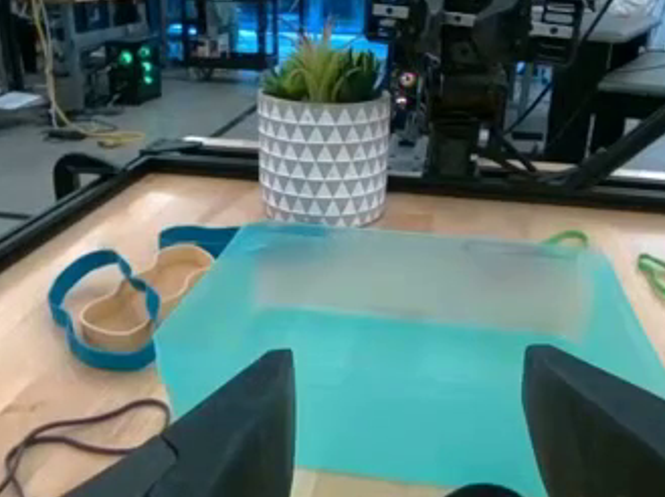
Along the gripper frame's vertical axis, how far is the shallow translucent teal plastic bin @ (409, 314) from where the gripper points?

You'd move 15.3 cm down.

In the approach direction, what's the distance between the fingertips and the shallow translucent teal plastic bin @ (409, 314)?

Still 34.6 cm.

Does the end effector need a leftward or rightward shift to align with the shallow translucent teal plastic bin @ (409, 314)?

I'd say right.

